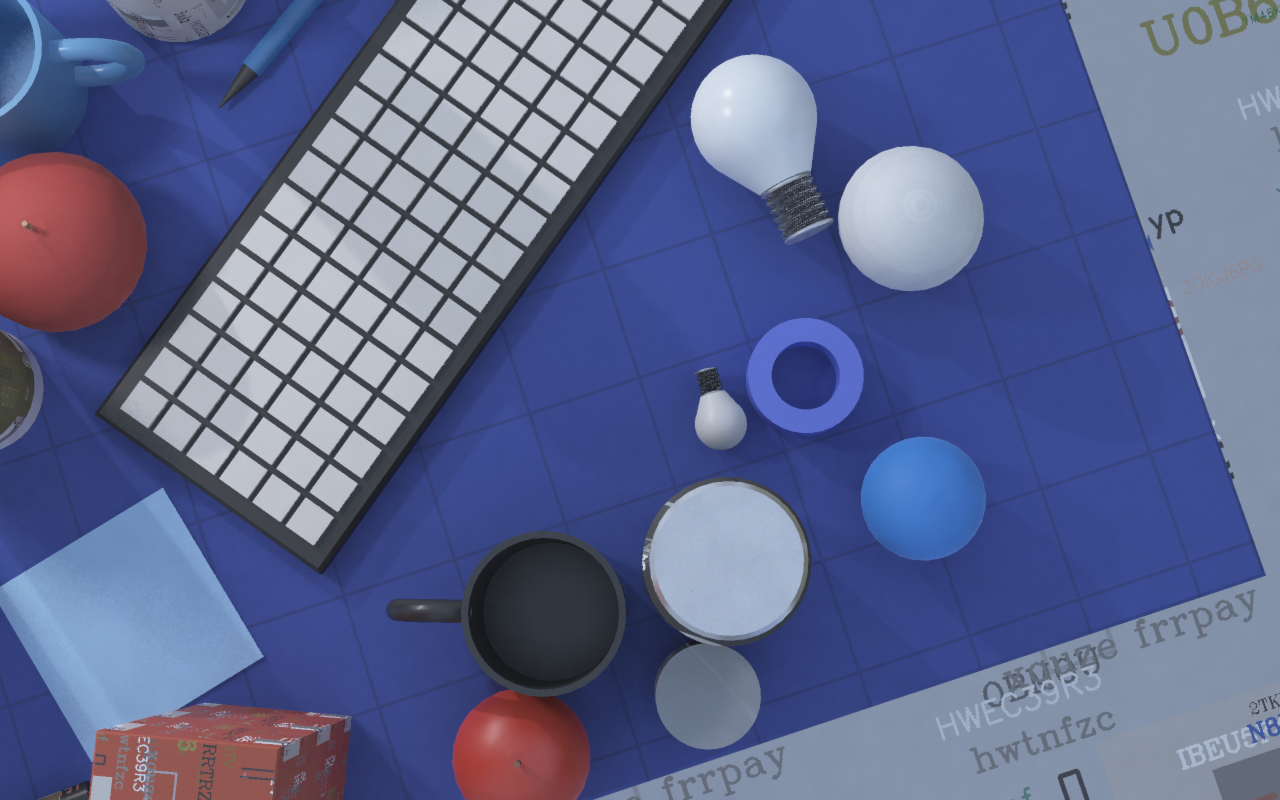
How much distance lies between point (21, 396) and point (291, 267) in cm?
13.6

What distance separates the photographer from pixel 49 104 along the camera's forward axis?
0.95 metres

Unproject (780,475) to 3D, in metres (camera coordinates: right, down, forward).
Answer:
(0.066, 0.036, 0.980)

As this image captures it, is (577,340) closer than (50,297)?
No

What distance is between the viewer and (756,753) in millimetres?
1603

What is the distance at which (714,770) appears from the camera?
1602 millimetres

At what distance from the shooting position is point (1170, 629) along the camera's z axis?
63.51 inches

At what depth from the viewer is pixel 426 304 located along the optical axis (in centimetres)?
97.0

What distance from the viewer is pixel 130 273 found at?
941mm

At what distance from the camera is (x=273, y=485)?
0.96 metres

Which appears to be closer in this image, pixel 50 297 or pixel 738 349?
pixel 50 297

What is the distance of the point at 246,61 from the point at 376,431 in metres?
0.19

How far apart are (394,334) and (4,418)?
18.0 centimetres

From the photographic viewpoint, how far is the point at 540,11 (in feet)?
3.22

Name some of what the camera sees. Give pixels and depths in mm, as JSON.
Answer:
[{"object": "mug", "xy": [50, 79], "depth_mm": 935}]

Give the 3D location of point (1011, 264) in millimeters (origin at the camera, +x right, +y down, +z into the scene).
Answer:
(177, -65, 989)

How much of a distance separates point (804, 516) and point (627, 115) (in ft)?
0.68
